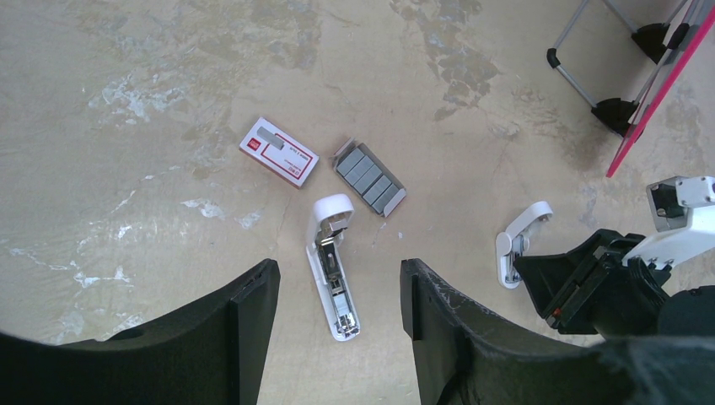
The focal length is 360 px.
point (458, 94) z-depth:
43 centimetres
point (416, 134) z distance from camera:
41 centimetres
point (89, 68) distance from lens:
32 centimetres
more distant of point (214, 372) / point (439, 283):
point (439, 283)
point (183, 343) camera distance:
7 centimetres
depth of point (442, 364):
9 centimetres
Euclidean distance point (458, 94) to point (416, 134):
8 centimetres
